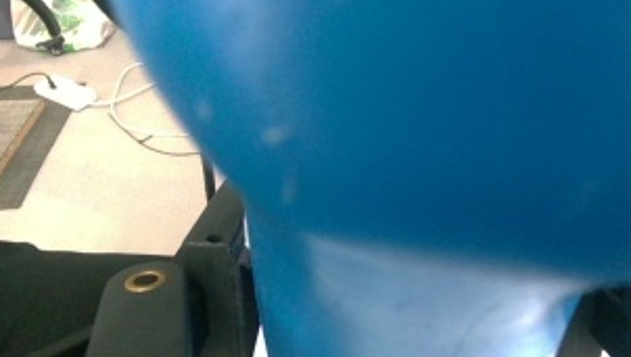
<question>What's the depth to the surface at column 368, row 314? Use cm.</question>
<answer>Estimated at 6.1 cm.</answer>
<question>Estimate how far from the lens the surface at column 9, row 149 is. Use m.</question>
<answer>1.470 m from the camera.</answer>
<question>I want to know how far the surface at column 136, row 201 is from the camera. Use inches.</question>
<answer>50.2 in or so.</answer>
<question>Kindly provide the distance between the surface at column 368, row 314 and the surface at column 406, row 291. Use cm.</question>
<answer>Straight line: 0.7 cm.</answer>
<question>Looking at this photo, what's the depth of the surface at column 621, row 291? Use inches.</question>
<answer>I'd estimate 2.7 in.</answer>
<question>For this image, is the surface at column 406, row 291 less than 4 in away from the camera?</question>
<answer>Yes.</answer>
